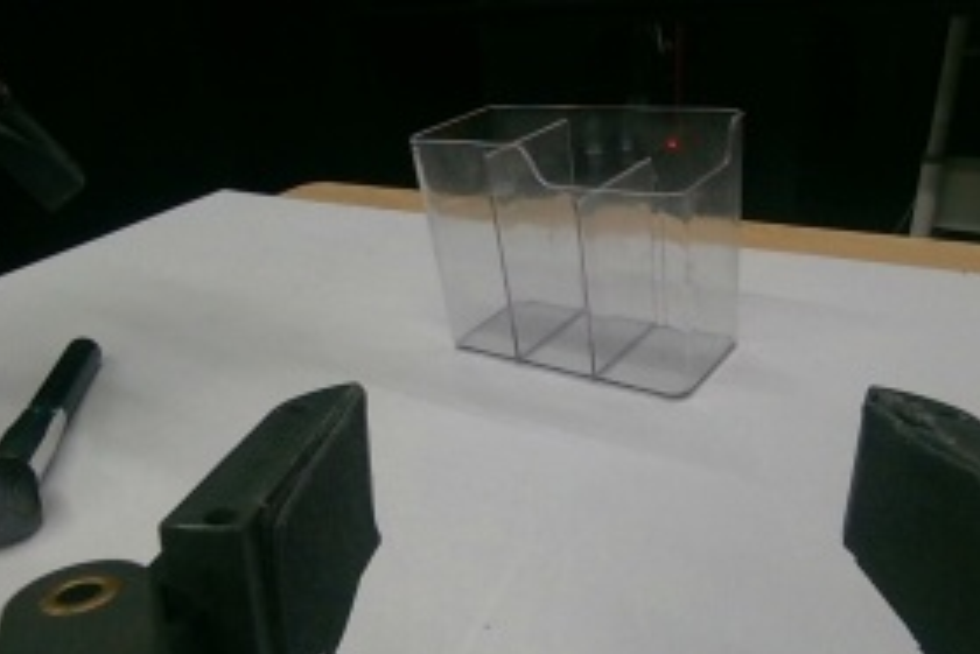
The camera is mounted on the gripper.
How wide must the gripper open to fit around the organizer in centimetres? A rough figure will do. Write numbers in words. Thirteen centimetres
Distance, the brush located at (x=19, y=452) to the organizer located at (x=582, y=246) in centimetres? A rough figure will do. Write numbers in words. Twenty-four centimetres
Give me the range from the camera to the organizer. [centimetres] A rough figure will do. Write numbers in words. Thirty centimetres
